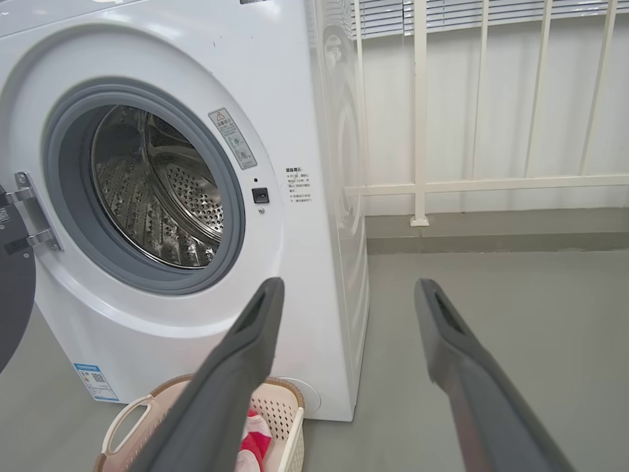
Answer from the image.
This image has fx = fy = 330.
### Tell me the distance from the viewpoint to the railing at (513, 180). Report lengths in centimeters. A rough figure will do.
129 centimeters

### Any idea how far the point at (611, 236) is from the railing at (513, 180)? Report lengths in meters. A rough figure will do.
0.41 meters

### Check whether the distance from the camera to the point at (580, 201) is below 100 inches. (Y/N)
Y

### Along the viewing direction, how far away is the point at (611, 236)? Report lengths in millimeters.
1127 millimeters

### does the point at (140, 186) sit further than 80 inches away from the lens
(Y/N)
N

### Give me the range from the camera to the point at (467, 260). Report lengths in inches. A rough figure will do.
48 inches

